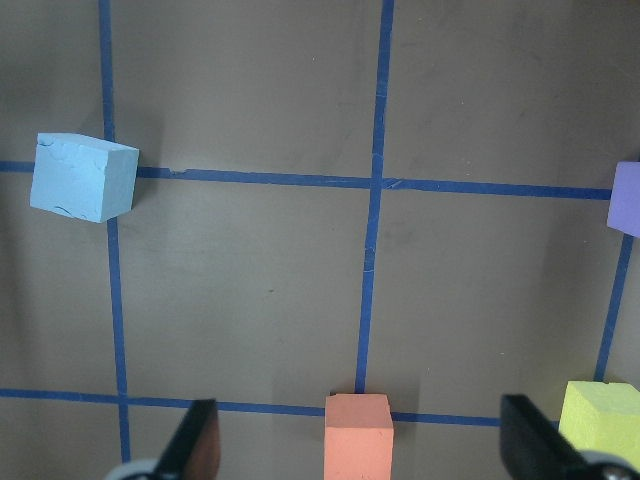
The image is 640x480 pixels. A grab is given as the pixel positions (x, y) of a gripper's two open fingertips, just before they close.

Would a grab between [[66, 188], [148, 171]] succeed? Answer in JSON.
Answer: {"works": false, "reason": "finger_hits_object"}

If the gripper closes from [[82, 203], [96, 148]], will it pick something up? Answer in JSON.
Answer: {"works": false, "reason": "too_narrow"}

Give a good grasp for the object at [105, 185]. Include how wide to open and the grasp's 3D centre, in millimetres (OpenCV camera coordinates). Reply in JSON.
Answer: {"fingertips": [[79, 221], [99, 128]], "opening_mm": 84, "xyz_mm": [-202, -57, 402]}

